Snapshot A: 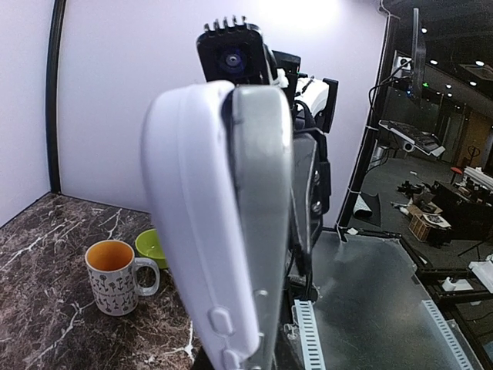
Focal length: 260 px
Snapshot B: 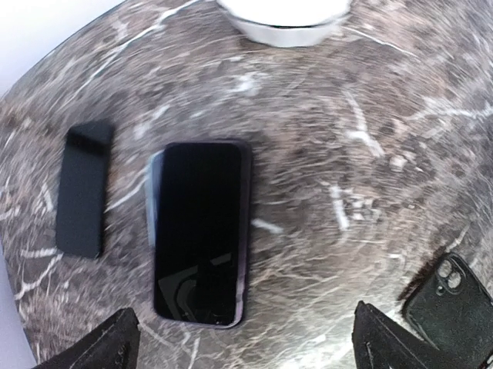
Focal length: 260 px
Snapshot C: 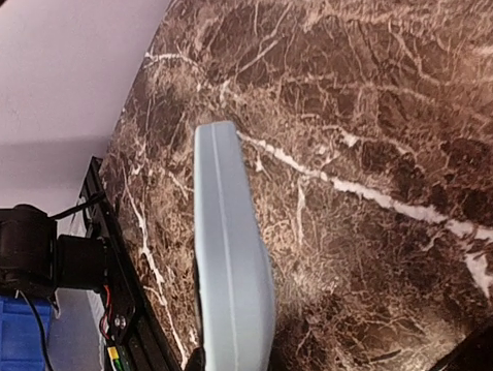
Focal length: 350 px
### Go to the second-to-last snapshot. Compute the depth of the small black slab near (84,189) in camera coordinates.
24.5 cm

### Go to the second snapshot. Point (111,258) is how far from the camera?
23.3 cm

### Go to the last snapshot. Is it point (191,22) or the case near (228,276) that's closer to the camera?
the case near (228,276)

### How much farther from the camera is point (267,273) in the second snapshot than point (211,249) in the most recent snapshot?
14.7 cm

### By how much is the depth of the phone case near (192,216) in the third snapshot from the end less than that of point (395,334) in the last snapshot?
9.7 cm

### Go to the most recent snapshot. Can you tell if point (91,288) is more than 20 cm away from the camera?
yes

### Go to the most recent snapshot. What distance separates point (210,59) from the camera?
31.2 cm

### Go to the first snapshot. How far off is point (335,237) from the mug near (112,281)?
66.6 cm

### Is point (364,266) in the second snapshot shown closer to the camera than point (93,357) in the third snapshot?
yes

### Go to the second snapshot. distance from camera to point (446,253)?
18.4 cm

